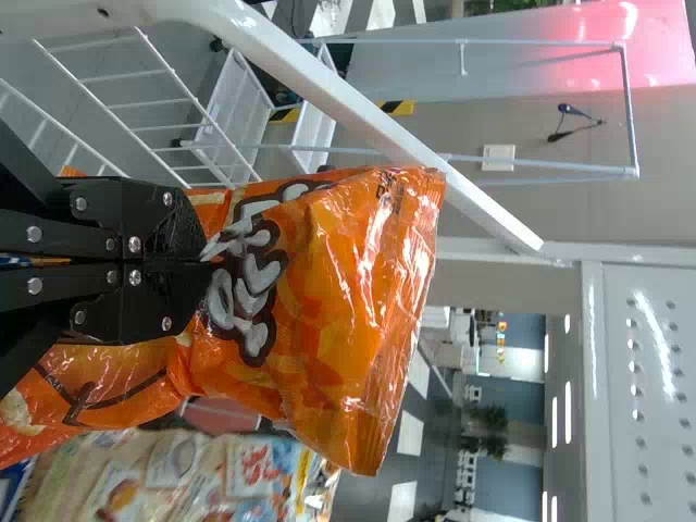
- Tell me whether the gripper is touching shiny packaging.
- Yes, the black gripper is holding shiny packaging.
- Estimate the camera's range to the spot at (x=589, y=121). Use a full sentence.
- Measured from the camera, the spot at (x=589, y=121) is 1.55 m away.
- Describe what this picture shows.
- A black gripper holds a shiny orange snack bag in a sideways view of an indoor space with white wire racks, other packaged goods and a grey wall.
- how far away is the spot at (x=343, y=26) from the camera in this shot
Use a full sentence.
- The spot at (x=343, y=26) appears at a camera distance of 3.12 m.
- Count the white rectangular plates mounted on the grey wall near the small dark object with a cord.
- There is one white rectangular plate there.
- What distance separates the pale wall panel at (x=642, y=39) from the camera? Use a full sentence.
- The camera is separated from the pale wall panel at (x=642, y=39) by 1.74 m.
